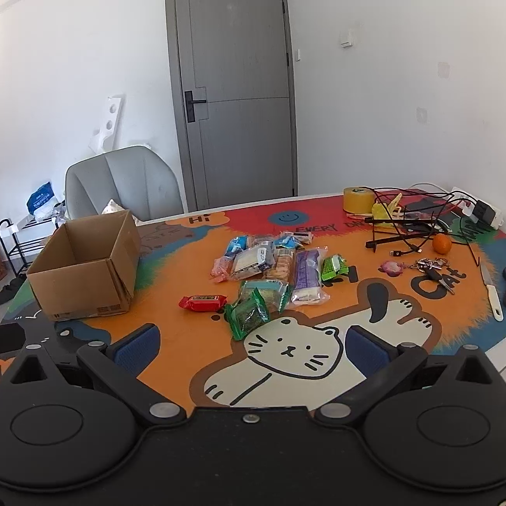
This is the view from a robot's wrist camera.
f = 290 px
Would you advise leaving a bigger empty area for the box at (x=83, y=274) than for the green packet at (x=247, y=315) on a desk?
yes
To separate the yellow tape roll from the green packet at (x=247, y=315) by inserting the gripper between them, on which side of the green packet at (x=247, y=315) does it enter in the image, right or left?
right
Moving the yellow tape roll which way, left or right, would make it more off-centre in the picture?
right
Should I tell someone to clear more table space for the box at (x=83, y=274) than for the green packet at (x=247, y=315)?
yes
Suppose a sound pulse were emitted from the camera. Which would it hit later, the green packet at (x=247, y=315) or the yellow tape roll?
the yellow tape roll
Sweeping a ruler's edge bottom-to-top across the picture, which object does it meet first, the yellow tape roll or the green packet at (x=247, y=315)?
the green packet
